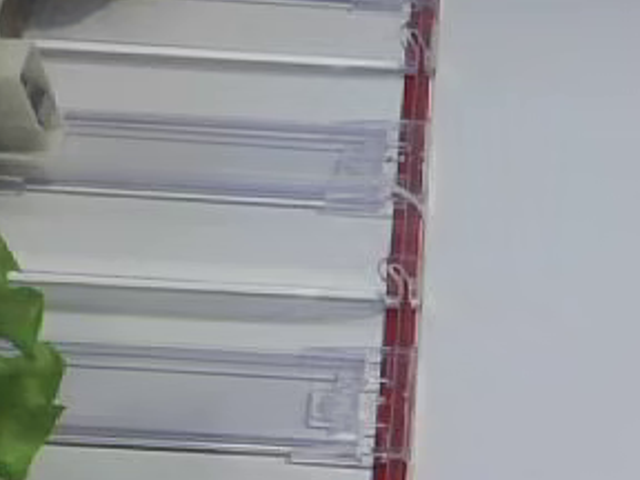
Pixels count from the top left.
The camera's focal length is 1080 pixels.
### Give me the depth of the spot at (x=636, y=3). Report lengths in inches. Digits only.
18.5

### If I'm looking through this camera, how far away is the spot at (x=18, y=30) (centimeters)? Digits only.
42.2

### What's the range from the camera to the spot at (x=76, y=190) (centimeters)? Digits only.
41.0

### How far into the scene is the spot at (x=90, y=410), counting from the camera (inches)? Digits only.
13.6

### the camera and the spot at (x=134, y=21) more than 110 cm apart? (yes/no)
no

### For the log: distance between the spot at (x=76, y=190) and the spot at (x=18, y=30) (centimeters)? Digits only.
6.3

